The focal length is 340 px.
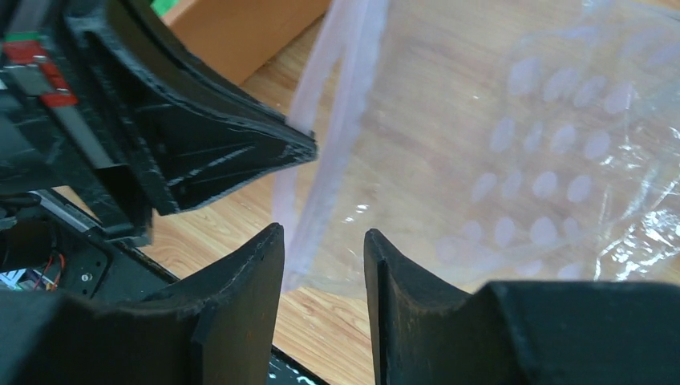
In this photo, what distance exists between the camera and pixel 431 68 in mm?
357

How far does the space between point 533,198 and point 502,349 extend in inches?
13.86

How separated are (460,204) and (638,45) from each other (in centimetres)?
22.0

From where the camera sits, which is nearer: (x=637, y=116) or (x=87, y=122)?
(x=87, y=122)

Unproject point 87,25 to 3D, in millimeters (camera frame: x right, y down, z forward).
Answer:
(-70, -47, 96)

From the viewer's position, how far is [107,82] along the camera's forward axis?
108 millimetres

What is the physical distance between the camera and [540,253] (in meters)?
0.334

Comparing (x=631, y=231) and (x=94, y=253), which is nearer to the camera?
(x=631, y=231)

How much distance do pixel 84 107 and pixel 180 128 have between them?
0.043 meters

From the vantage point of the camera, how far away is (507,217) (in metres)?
0.341

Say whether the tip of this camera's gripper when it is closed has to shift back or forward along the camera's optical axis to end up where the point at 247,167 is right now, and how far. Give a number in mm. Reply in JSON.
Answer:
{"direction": "forward", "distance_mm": 31}

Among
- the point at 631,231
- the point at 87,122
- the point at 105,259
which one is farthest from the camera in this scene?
the point at 105,259

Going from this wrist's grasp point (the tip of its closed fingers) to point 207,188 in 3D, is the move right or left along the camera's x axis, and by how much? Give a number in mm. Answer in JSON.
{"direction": "left", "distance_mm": 60}

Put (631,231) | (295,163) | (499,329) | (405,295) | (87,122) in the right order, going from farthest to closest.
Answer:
(631,231)
(295,163)
(87,122)
(405,295)
(499,329)

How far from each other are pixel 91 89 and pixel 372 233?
0.104m

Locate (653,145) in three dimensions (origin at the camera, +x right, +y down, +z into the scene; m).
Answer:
(0.295, -0.042, 0.317)

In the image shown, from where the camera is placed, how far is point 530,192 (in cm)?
33.7

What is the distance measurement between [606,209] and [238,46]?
0.375 metres

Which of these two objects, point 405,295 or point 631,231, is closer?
point 405,295

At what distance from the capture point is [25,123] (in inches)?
3.91

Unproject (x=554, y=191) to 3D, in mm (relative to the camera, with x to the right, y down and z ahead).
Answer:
(212, 1, 333)

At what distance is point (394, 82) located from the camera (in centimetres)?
36.4

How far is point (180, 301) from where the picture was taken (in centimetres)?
6.8

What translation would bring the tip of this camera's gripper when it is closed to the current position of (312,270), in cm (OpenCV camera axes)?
(-2.1, 7.0, 22.9)

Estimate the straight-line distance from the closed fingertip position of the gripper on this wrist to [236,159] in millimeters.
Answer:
60

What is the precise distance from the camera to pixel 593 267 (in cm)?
32.5

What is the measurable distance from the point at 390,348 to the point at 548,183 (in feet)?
1.061
